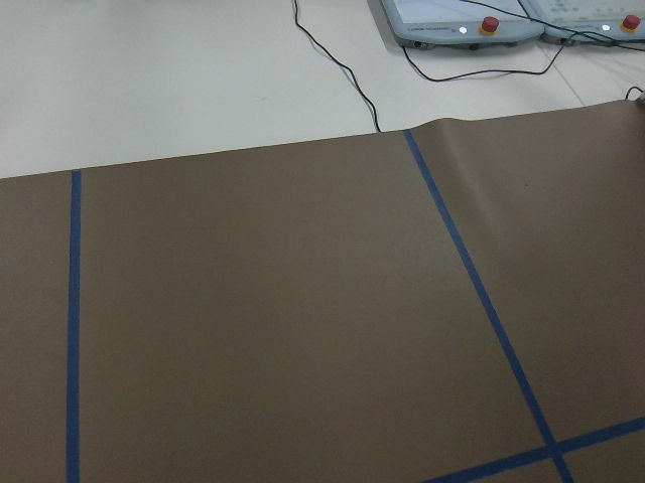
[INFO] the surface at column 325, row 388 distance from viewpoint: 42.6 centimeters.
[INFO] real distance the surface at column 78, row 371 to the surface at column 113, row 262: 11.2 centimeters.
[INFO] the surface at column 75, row 278 distance from viewpoint: 45.9 centimeters.
[INFO] estimated 3D distance, the surface at column 75, row 278 to the surface at column 436, row 365: 36.1 centimeters.
[INFO] viewer distance to the surface at column 528, row 354: 46.1 centimeters.
[INFO] distance from camera to the surface at column 436, row 365: 44.6 centimeters.
